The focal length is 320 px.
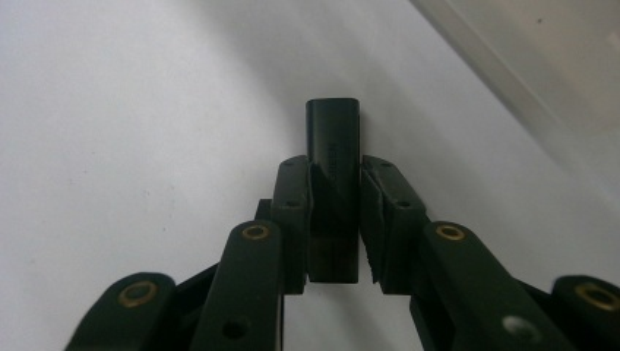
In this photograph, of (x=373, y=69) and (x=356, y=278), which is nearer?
(x=356, y=278)

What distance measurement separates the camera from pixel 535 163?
117 millimetres

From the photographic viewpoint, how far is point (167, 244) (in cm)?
11.3

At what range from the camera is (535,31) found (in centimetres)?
12.6

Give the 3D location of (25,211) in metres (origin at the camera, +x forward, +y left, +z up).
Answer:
(0.116, 0.104, -0.013)

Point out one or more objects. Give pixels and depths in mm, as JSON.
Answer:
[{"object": "small black block", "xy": [334, 171], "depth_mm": 90}]

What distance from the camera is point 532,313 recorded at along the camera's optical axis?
49 mm

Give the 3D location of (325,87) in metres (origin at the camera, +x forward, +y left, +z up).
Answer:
(0.123, -0.006, 0.034)

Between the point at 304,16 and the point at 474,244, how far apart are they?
10.7 centimetres

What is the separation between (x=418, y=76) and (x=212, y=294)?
0.108 metres

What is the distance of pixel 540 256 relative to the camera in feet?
0.364

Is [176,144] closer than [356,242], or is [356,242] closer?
[356,242]

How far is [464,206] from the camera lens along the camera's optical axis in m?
0.114

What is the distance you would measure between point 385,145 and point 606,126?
8.4 cm

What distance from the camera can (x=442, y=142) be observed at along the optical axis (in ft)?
0.389

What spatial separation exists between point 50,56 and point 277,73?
0.091 metres

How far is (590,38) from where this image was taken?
12.5 centimetres

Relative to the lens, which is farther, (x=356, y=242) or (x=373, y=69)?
(x=373, y=69)
